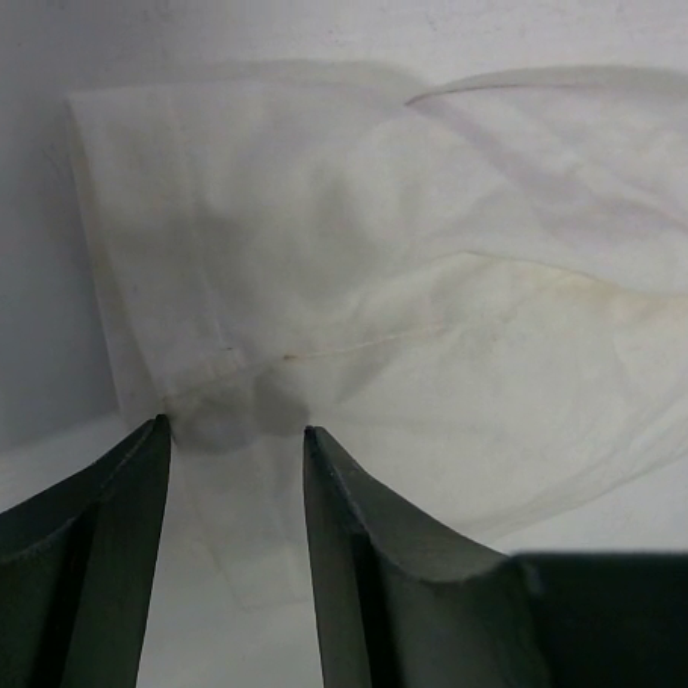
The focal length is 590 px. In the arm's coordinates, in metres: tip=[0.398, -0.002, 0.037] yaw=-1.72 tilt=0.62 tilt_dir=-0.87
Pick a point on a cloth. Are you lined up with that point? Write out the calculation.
Cloth: at (484, 283)
Where the gripper would land if lowered vertically: (212, 407)
Offset right in the image ≈ 0.075 m
Offset up in the image ≈ 0.032 m
Image right, in the arm's axes = (cos(yaw), sin(yaw)) = (cos(-1.72), sin(-1.72)) = (-0.149, -0.989)
Image up, in the arm's axes = (-sin(yaw), cos(yaw)) = (0.989, -0.149)
Move = offset right × image right + offset up × image up = 0.075 × (-0.149, -0.989) + 0.032 × (0.989, -0.149) = (0.020, -0.079) m
Target = tip + move = (0.398, -0.002) + (0.020, -0.079) = (0.418, -0.081) m
Length of the move = √(0.020² + (-0.079)²) = 0.081 m
Lined up (within 0.02 m)? 0.081 ≥ 0.02, so no
